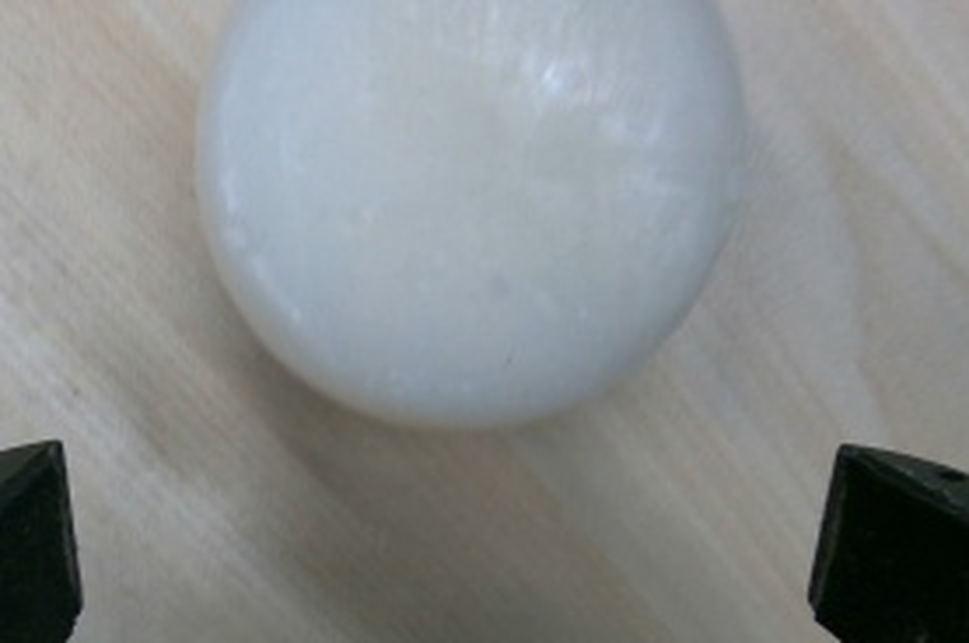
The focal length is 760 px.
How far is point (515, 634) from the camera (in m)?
0.135
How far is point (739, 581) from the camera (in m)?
0.135
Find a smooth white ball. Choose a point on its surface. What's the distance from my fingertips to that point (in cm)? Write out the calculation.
Where the fingertips would meet: pixel (436, 463), depth ≈ 11.2 cm
Smooth white ball: pixel (474, 152), depth ≈ 8.4 cm
Ahead = object depth - fingertip depth = 8.4 - 11.2 = -2.8 cm
Right of the fingertips ≈ 0.2 cm
Down from the fingertips ≈ -3.6 cm
Distance = √(ahead² + right² + down²) = √((-2.8)² + 0.2² + (-3.6)²) = 4.6 cm
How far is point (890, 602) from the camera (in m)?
0.076
